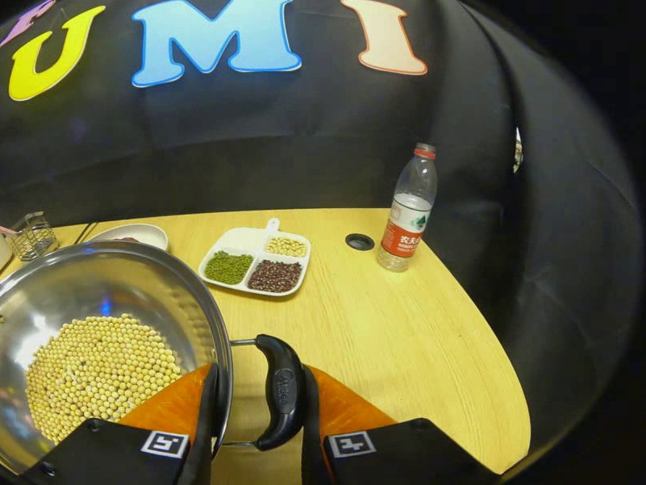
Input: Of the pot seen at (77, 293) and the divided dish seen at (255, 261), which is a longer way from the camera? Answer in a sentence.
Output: I'd go with the divided dish.
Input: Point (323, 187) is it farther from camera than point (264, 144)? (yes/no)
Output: yes
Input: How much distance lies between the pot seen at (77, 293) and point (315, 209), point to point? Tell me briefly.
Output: About 53.1 cm apart.
